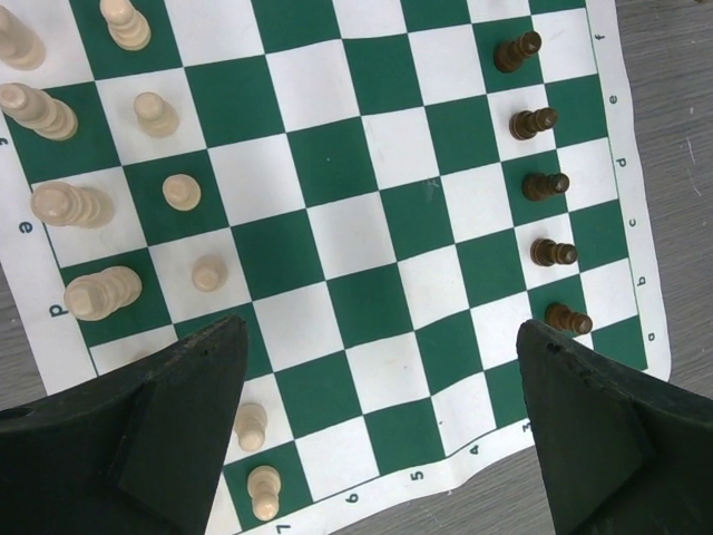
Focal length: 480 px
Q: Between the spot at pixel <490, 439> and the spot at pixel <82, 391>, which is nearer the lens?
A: The spot at pixel <82, 391> is closer.
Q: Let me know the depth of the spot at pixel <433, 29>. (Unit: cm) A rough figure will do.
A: Close to 25 cm.
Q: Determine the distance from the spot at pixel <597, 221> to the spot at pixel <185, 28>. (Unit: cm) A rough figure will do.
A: It comes to 24 cm.
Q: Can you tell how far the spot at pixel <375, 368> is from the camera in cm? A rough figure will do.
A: The camera is 25 cm from the spot at pixel <375, 368>.
